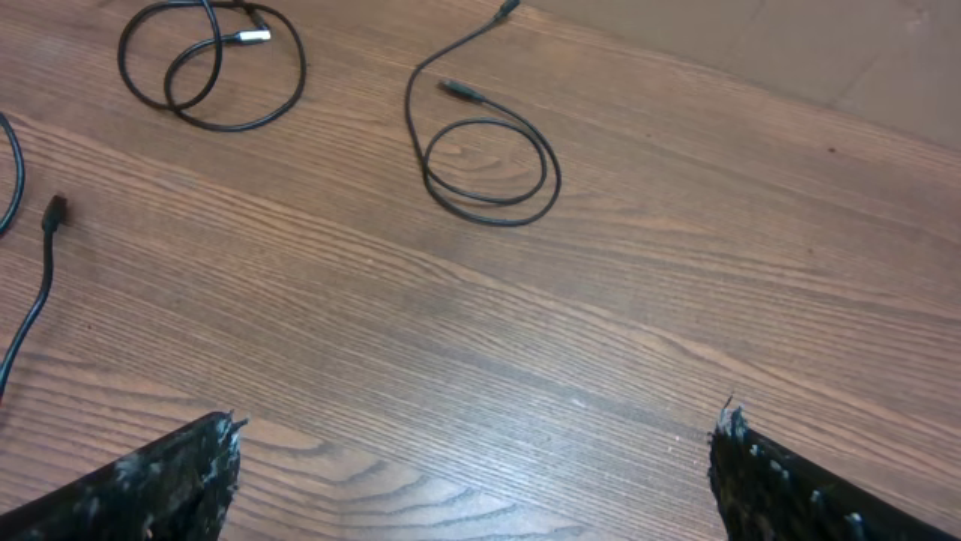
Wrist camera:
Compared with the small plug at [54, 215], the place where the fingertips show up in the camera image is lower.
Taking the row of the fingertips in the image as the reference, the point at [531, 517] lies below it.
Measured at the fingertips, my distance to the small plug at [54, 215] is 40.4 centimetres.
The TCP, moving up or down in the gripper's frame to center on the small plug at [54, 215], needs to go 4.4 centimetres down.
